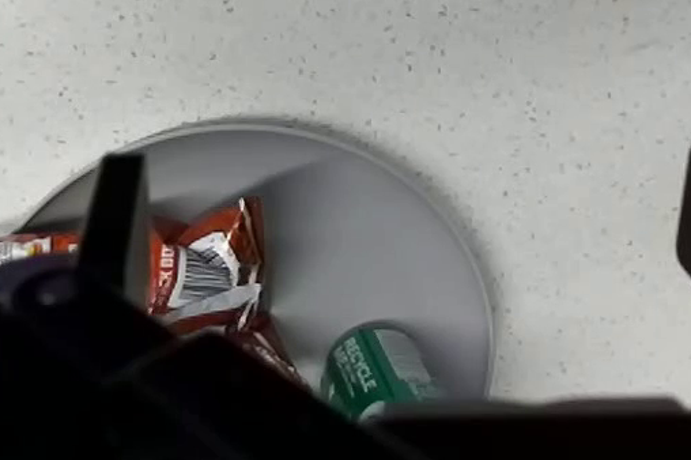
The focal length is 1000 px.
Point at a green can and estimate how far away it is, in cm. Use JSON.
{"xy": [373, 365], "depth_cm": 47.7}
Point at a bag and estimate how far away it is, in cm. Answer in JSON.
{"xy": [200, 263], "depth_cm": 45.8}
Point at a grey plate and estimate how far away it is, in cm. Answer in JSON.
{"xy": [358, 210], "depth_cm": 48.6}
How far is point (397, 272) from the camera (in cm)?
49.9
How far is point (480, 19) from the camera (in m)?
0.464
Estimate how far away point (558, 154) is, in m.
0.490
